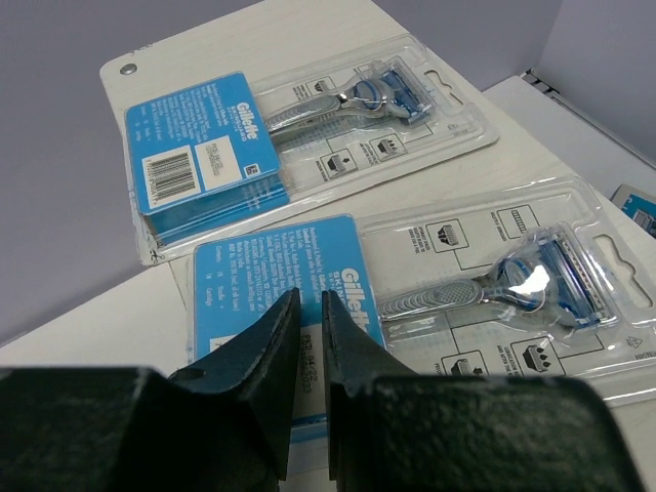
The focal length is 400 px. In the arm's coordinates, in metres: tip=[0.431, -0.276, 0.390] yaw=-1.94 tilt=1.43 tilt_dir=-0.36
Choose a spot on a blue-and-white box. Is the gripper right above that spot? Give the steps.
Blue-and-white box: at (203, 158)
Spot straight below the gripper: (314, 305)
Error right in the image ≈ -0.057 m
Error up in the image ≈ 0.078 m
Image right, in the arm's axes = (cos(yaw), sin(yaw)) = (cos(-1.94), sin(-1.94)) = (-0.361, -0.933)
Image up, in the arm's axes = (-sin(yaw), cos(yaw)) = (0.933, -0.361)
Move = error right × image right + error up × image up = -0.057 × (-0.361, -0.933) + 0.078 × (0.933, -0.361) = (0.093, 0.025) m
New position = tip + move = (0.431, -0.276) + (0.093, 0.025) = (0.524, -0.251) m
Distance to move = √(0.093² + 0.025²) = 0.096 m
Lined up (within 0.02 m)? 0.096 ≥ 0.02, so no
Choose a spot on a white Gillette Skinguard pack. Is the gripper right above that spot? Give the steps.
White Gillette Skinguard pack: at (229, 158)
Spot straight below the gripper: (314, 305)
Error right in the image ≈ -0.044 m
Error up in the image ≈ 0.077 m
Image right, in the arm's axes = (cos(yaw), sin(yaw)) = (cos(-1.94), sin(-1.94)) = (-0.361, -0.933)
Image up, in the arm's axes = (-sin(yaw), cos(yaw)) = (0.933, -0.361)
Move = error right × image right + error up × image up = -0.044 × (-0.361, -0.933) + 0.077 × (0.933, -0.361) = (0.088, 0.013) m
New position = tip + move = (0.431, -0.276) + (0.088, 0.013) = (0.519, -0.263) m
Distance to move = √(0.088² + 0.013²) = 0.089 m
Lined up (within 0.02 m)? 0.089 ≥ 0.02, so no
